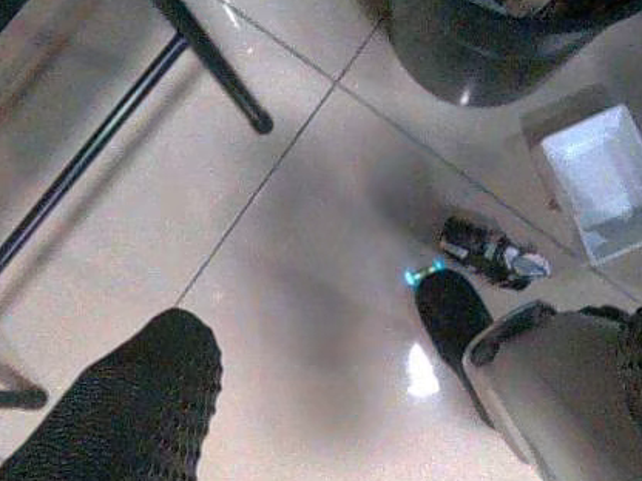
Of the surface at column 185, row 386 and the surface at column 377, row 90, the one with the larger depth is the surface at column 377, row 90.
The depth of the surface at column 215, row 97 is 65.9 centimeters.
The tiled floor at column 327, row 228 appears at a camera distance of 64.9 centimeters.
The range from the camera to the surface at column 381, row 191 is 64.7 centimeters.
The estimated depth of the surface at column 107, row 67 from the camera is 66.6 centimeters.
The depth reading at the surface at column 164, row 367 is 8.2 centimeters.
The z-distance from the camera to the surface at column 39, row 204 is 58.9 centimeters.
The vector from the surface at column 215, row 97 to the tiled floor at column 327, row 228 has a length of 17.6 centimeters.
